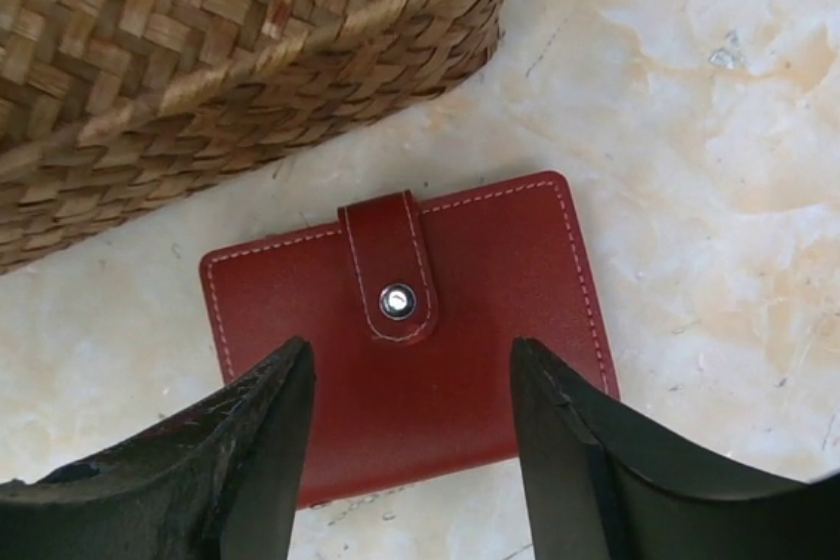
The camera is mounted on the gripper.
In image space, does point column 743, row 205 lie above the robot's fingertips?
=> yes
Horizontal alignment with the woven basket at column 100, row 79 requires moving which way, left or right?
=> left
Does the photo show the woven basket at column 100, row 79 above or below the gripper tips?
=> above
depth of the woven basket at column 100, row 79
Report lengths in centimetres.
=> 18.7 centimeters
